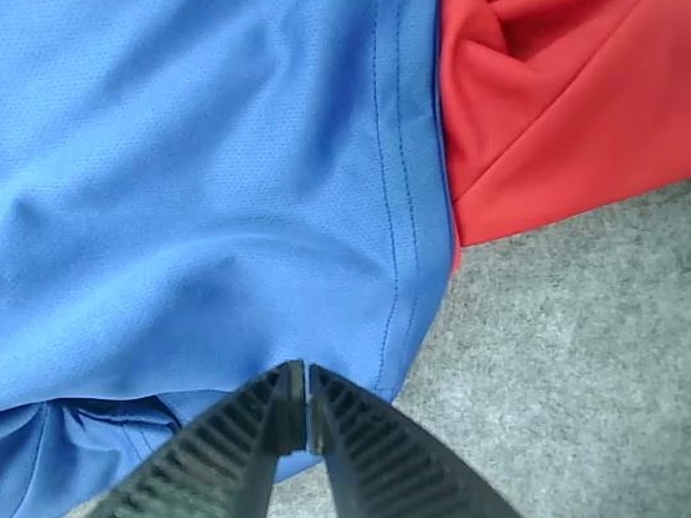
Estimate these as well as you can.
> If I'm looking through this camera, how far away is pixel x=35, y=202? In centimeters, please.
17.1cm
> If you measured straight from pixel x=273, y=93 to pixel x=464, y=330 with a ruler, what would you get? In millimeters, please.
105mm
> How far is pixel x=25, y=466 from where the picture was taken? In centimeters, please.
18.8cm
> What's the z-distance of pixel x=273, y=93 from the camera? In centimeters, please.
17.4cm
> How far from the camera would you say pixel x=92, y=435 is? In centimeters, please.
20.0cm
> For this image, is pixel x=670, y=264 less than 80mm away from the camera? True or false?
False
